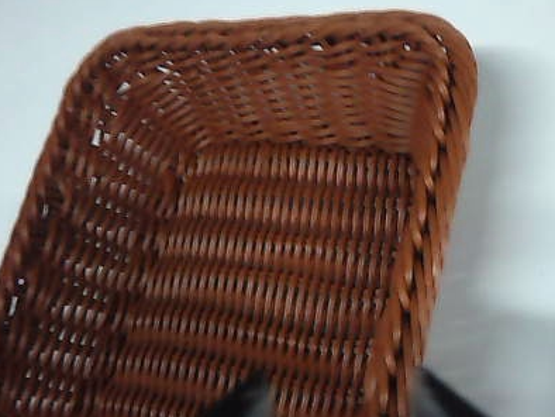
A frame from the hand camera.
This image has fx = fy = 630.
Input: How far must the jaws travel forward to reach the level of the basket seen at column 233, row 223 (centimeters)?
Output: The basket seen at column 233, row 223: 18.3 centimeters.
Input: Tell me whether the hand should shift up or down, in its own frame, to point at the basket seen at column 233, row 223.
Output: Move the gripper down.
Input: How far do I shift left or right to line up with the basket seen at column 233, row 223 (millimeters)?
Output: Maybe 53 millimeters to the left.
